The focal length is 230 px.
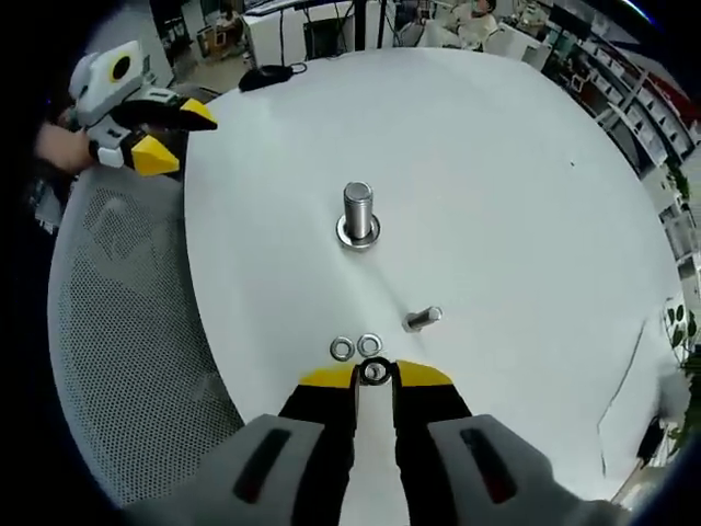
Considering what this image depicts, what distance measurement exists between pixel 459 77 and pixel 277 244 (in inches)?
19.26

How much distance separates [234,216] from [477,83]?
20.27 inches

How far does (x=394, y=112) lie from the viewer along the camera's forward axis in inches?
10.87

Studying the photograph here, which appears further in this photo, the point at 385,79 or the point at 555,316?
the point at 385,79

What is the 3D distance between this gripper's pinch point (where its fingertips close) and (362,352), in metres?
0.052

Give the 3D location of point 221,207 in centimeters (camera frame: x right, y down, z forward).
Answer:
(-16.1, -6.0, 22.0)

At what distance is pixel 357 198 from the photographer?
0.143 meters

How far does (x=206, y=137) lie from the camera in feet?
0.887

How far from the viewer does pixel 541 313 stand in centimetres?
18.5

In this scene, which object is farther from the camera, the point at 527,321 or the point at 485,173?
the point at 485,173

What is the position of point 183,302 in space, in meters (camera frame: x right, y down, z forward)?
(-0.198, 0.045, 0.192)

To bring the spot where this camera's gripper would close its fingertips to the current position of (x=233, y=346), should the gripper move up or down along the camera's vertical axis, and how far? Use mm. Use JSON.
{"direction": "down", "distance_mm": 21}

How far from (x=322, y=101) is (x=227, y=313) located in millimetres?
317

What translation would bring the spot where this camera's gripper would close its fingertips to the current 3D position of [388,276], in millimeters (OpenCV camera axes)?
(9, -42, 69)

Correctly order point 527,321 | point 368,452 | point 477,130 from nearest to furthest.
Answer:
point 368,452 → point 527,321 → point 477,130

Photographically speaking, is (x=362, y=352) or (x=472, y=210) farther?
(x=472, y=210)

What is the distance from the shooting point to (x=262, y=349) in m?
0.173

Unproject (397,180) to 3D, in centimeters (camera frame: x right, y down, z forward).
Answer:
(3.4, -8.5, 23.1)

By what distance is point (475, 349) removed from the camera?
175 millimetres

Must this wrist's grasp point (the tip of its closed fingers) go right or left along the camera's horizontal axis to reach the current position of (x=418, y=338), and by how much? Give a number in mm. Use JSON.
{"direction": "right", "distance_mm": 33}

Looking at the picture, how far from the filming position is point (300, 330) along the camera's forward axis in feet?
0.588

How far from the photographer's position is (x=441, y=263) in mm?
201

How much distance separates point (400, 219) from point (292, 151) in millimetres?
154

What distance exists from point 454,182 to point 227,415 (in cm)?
34.1

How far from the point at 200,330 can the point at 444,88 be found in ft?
1.693

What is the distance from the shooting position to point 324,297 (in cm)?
18.9

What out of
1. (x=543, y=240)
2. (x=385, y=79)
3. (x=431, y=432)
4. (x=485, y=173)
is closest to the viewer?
(x=431, y=432)
